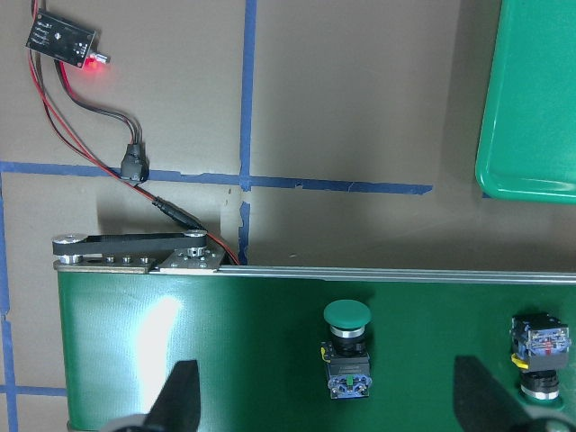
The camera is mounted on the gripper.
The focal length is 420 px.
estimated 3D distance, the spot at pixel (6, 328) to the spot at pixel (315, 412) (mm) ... 326
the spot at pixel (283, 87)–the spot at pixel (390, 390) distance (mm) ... 292
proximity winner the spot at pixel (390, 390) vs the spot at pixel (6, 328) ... spot at pixel (390, 390)
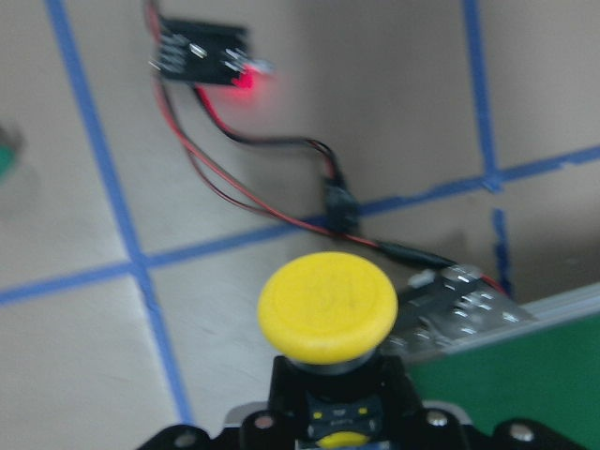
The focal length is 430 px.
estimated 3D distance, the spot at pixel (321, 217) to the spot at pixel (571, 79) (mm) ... 188
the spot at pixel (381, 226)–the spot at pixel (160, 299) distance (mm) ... 156
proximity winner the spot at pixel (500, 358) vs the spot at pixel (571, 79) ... spot at pixel (500, 358)
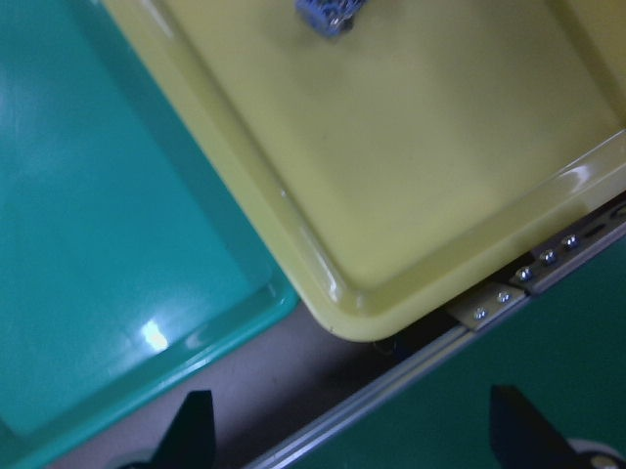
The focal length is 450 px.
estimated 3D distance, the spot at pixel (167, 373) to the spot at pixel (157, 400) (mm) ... 39
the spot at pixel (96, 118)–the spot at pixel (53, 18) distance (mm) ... 68
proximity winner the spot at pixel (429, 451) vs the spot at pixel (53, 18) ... spot at pixel (429, 451)
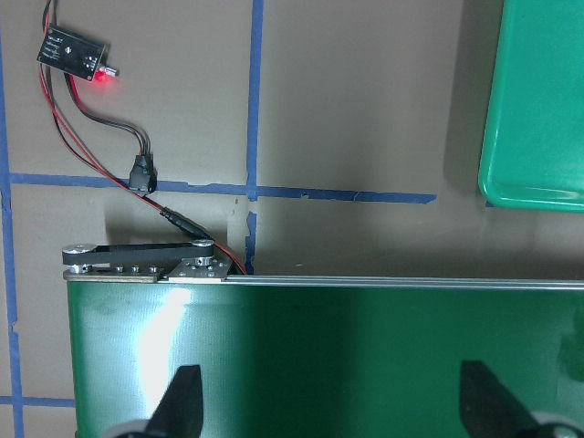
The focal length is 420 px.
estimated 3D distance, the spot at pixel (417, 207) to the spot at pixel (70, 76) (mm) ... 356
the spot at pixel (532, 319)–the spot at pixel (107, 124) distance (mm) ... 427
